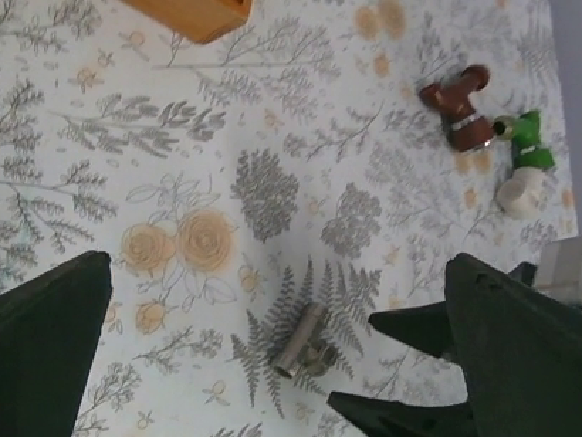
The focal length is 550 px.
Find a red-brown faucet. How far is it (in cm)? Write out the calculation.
Position in the image: (470, 129)
Edges: (453, 83), (483, 147)
Size in the image = sqrt((483 - 453)^2 + (147 - 83)^2) = 71 px
True size ≈ 6.7 cm
Depth = focal length * true size / size in the image = 550 * 6.7 / 71 = 51.9 cm
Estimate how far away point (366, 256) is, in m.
0.442
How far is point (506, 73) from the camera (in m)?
0.645
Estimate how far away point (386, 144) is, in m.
0.475
